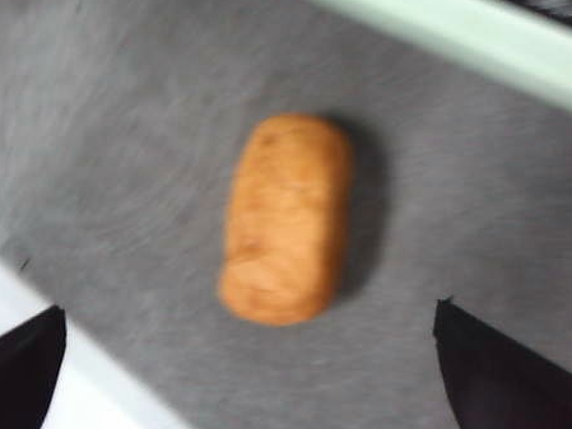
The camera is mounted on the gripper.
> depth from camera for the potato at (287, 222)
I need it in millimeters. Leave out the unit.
229
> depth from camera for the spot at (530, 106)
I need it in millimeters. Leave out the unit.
252
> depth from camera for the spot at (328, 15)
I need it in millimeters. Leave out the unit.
285
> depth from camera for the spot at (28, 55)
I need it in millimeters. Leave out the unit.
340
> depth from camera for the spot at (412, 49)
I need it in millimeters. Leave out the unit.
271
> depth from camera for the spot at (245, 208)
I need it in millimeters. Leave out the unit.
235
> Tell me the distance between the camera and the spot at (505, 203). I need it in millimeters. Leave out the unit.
251
